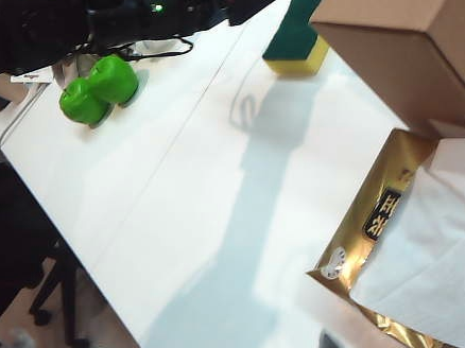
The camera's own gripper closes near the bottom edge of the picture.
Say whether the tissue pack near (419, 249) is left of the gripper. No
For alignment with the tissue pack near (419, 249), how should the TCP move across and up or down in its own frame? Right by 13.0 cm, down by 13.2 cm
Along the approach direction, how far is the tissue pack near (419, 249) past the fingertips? Approximately 17.0 cm
